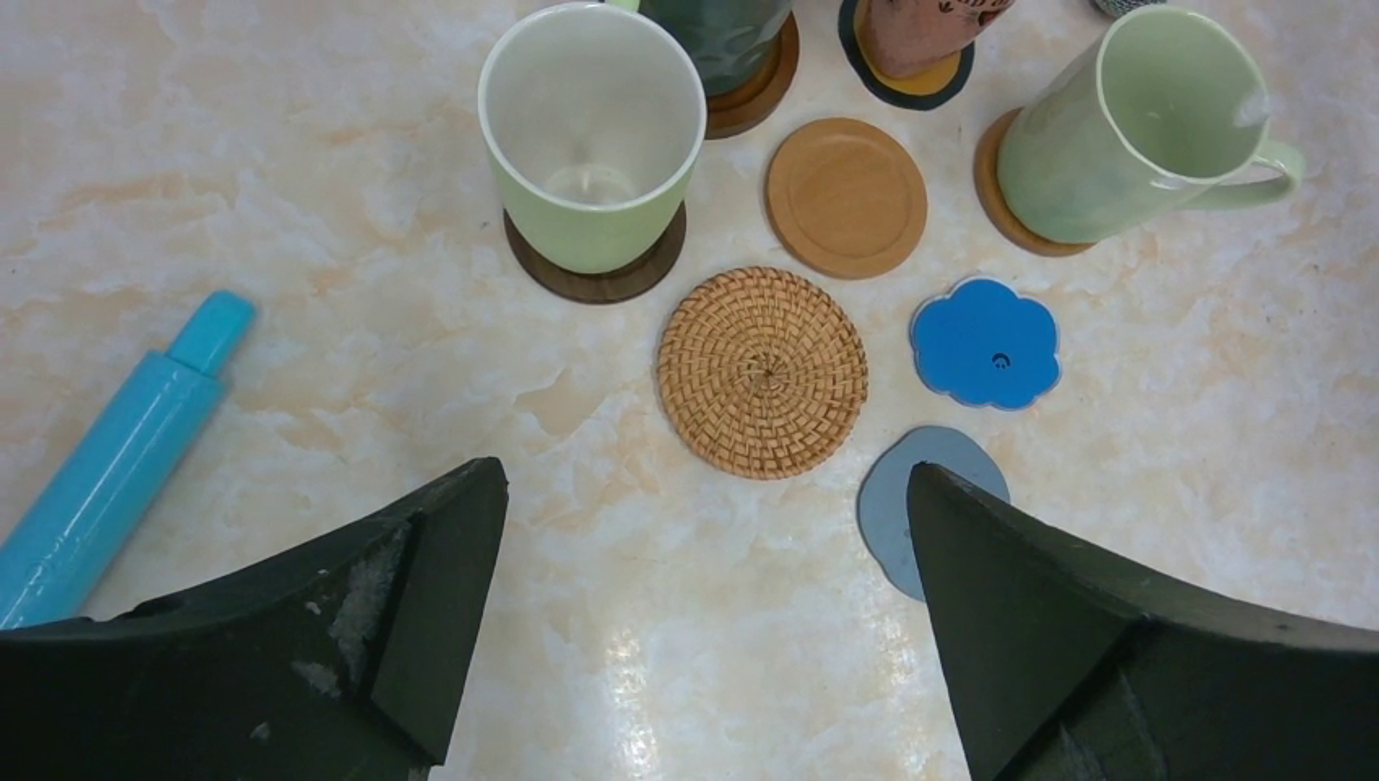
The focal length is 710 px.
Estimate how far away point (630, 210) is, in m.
0.248
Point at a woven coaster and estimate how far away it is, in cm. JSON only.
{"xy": [763, 357], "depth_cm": 35.5}
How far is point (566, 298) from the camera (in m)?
0.346
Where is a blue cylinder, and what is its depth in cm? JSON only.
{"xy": [59, 549], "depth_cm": 26.8}
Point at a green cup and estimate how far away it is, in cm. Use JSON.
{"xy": [1147, 88], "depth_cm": 35.2}
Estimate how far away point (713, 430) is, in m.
0.345
